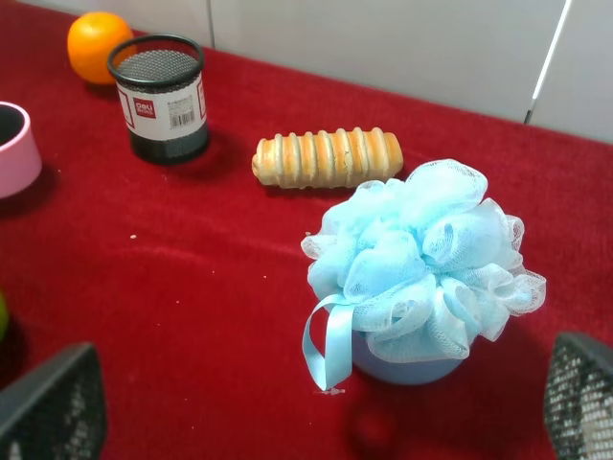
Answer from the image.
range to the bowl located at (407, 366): 37.8 cm
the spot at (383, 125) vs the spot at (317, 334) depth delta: 19.4 cm
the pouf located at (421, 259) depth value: 37.5 cm
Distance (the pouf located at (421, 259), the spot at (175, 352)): 19.4 cm
